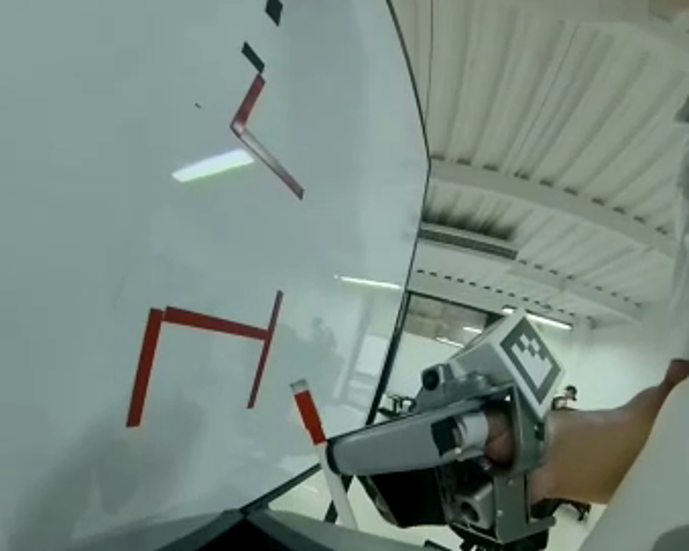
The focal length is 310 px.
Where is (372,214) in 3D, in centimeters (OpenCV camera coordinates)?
(4.8, -10.2, 54.7)

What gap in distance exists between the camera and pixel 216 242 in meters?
0.21

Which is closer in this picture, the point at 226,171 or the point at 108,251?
the point at 108,251

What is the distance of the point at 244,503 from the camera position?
0.29 metres

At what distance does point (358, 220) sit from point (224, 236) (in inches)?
11.41

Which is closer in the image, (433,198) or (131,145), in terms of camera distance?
(131,145)

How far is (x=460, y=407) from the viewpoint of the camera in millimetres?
189

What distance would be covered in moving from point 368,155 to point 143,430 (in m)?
0.47

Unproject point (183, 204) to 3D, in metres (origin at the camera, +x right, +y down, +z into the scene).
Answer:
(-0.097, -0.050, 0.181)

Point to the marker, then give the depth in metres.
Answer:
[309,417], 0.177 metres

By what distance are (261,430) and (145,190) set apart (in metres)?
0.27

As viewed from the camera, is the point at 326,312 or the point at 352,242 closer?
the point at 326,312

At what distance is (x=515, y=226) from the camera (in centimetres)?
332.6

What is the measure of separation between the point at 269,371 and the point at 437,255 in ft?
13.63

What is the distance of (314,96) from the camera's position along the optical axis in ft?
1.05

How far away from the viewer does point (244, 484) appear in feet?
0.93

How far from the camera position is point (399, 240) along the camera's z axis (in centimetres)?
76.5

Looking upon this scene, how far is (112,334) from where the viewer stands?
0.14 meters
